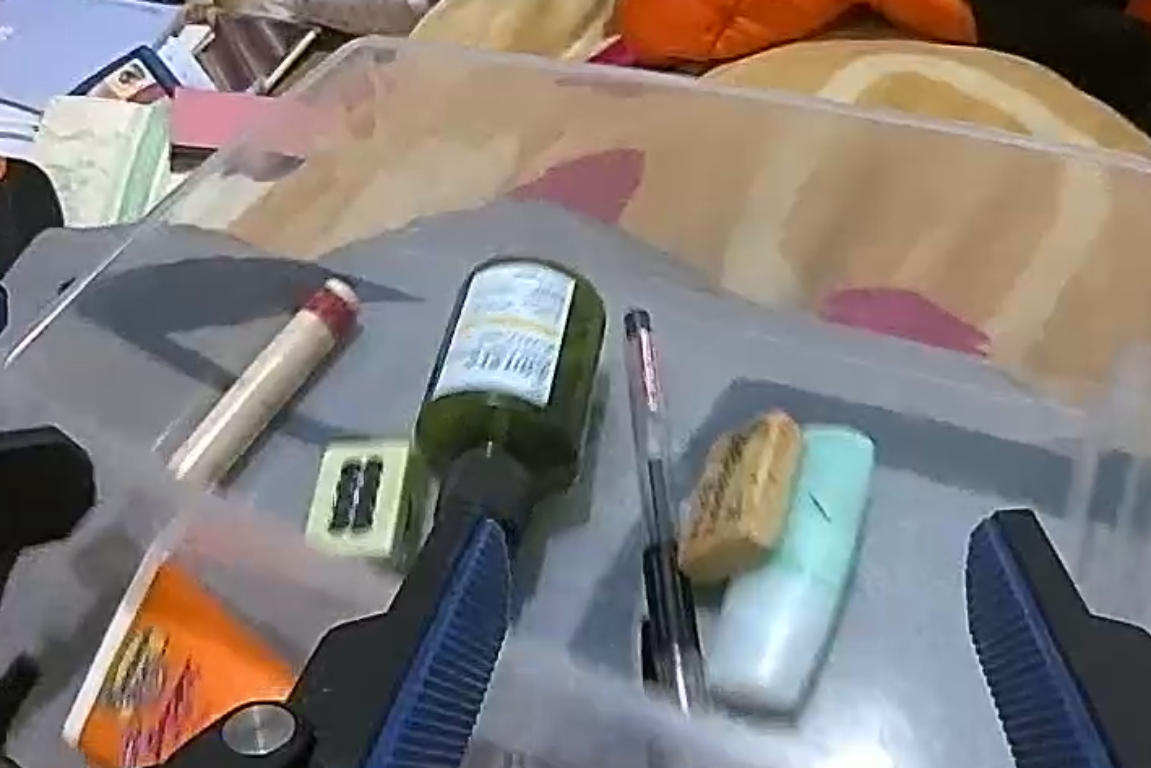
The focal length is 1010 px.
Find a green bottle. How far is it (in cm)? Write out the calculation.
Position in the image: (507, 398)
Opposite edges: (436, 361), (592, 399)
Span in the image = sqrt((592 - 436)**2 + (399 - 361)**2) = 161 px
True span ~ 3.9 cm
Depth = focal length * true span / span in the image = 1010 * 3.9 / 161 = 24.5 cm
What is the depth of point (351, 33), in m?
0.940
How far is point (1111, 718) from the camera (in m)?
0.076
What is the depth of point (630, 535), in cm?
24.2
